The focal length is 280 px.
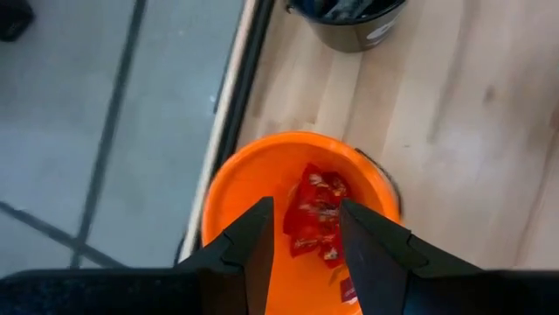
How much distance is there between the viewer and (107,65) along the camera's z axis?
5.013 ft

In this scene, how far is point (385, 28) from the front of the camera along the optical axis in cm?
28.1

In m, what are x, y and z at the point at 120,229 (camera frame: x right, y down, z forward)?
(-0.856, 0.368, 1.493)

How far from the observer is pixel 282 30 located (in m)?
0.375

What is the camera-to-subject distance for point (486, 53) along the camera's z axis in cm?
31.2

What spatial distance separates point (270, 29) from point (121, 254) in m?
1.547

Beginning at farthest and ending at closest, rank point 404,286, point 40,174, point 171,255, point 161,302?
point 40,174
point 171,255
point 404,286
point 161,302

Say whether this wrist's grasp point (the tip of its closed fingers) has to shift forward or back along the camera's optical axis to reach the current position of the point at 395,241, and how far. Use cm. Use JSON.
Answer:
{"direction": "back", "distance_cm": 3.9}

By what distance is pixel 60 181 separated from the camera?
162.3 centimetres

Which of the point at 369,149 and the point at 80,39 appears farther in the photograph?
the point at 80,39

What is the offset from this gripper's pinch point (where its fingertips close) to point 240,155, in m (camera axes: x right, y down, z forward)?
(-0.046, -0.023, 0.136)

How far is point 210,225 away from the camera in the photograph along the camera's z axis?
0.843 feet

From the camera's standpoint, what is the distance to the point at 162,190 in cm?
141.7

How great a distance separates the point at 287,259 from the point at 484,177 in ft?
0.785

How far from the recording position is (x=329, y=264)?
1.035 feet

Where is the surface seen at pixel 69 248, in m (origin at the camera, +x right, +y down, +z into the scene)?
(-1.217, 0.501, 1.602)

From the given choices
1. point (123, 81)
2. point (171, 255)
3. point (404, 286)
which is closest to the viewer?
point (404, 286)

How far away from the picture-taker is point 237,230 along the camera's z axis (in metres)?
0.076

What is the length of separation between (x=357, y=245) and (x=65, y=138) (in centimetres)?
199.4

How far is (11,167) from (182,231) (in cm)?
127.3

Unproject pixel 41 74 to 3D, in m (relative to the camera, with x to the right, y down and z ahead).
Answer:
(-1.430, -0.508, 1.665)

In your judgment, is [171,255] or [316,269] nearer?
[316,269]

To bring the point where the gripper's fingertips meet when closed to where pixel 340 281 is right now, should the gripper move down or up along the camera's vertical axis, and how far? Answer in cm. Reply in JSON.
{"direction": "down", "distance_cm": 9.9}

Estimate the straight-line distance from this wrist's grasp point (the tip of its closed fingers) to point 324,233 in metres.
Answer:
0.216

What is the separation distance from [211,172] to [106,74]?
1.510m

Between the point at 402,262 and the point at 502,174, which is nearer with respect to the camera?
the point at 402,262

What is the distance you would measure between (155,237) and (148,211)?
136mm
